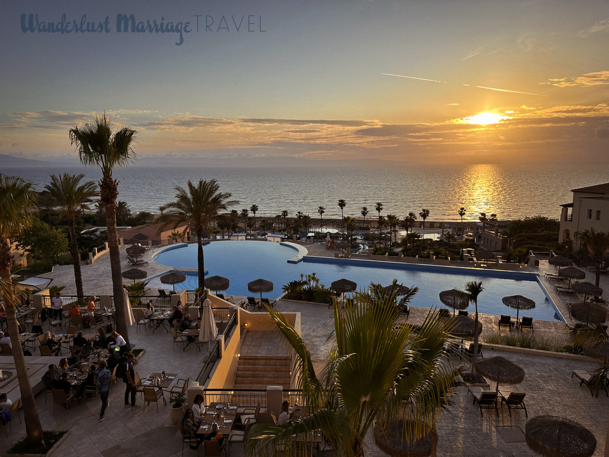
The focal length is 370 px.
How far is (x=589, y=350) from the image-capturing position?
40.8 feet

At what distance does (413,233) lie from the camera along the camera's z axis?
46312 mm

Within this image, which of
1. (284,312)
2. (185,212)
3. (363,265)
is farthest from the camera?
(363,265)

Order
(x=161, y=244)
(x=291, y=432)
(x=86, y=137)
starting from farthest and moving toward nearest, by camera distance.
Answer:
(x=161, y=244)
(x=86, y=137)
(x=291, y=432)

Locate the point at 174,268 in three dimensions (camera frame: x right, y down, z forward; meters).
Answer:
(-10.02, 3.10, 28.66)

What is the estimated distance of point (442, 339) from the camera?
4.34 meters

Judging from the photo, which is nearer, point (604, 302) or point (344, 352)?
point (344, 352)

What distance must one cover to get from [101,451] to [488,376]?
10.2 meters

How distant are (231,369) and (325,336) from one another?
5.03m

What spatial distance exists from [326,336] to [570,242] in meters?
29.5

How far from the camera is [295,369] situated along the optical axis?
16.6 feet

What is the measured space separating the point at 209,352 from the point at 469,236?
217 feet

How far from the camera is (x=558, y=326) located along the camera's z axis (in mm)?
18094

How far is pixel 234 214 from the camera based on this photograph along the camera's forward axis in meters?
42.7

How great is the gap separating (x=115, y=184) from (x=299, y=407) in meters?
9.49

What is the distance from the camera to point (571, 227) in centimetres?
3781

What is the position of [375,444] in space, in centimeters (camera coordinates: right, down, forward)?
(167, 506, 872)

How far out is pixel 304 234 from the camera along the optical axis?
2501 inches

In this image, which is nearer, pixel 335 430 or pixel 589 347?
pixel 335 430

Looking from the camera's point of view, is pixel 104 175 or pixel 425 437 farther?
pixel 104 175

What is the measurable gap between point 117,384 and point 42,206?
18.4 m

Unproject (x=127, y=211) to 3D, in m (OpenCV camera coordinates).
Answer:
(-37.84, -3.58, 79.50)

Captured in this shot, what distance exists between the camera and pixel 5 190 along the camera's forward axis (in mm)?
7691
